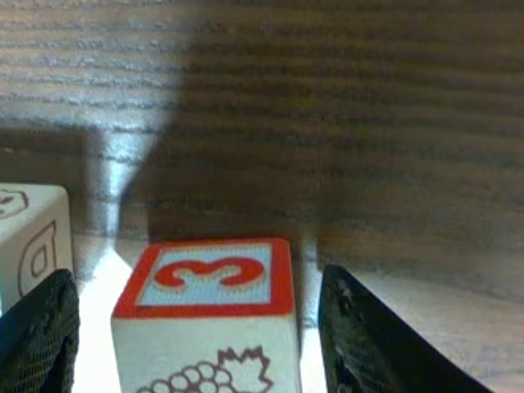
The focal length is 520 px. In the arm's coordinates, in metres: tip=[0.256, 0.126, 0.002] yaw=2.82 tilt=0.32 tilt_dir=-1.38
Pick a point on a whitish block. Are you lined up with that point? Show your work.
Whitish block: at (203, 311)
Going straight down, the gripper lands at: (188, 313)
Error right in the image ~ 0.004 m
Error up in the image ~ 0.008 m
Image right, in the arm's axes = (cos(yaw), sin(yaw)) = (cos(2.82), sin(2.82)) = (-0.949, 0.316)
Image up, in the arm's axes = (-sin(yaw), cos(yaw)) = (-0.316, -0.949)
Move = error right * image right + error up * image up = 0.004 * (-0.949, 0.316) + 0.008 * (-0.316, -0.949) = (-0.006, -0.006) m
New position = tip + move = (0.256, 0.126) + (-0.006, -0.006) = (0.250, 0.120) m
Length of the move = sqrt((-0.006)**2 + (-0.006)**2) = 0.008 m
Lined up (within 0.02 m)? 0.008 < 0.02, so yes
